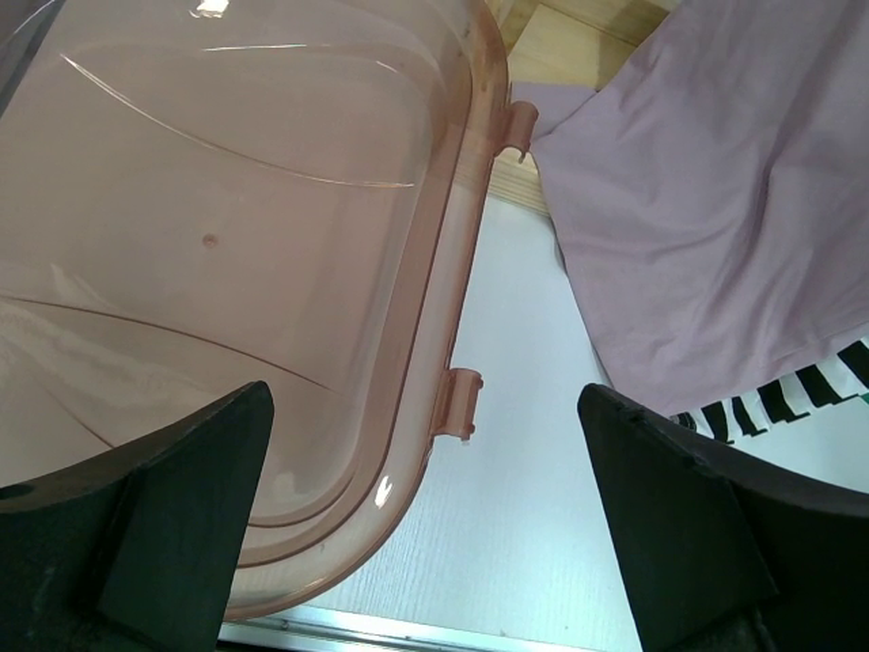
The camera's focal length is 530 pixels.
Right or left: which way to slide the gripper toward the mauve garment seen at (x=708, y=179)?
Answer: right
how far forward along the gripper's pointing direction is the mauve garment relative to the finger tips
Measure in mm.
Answer: 296 millimeters
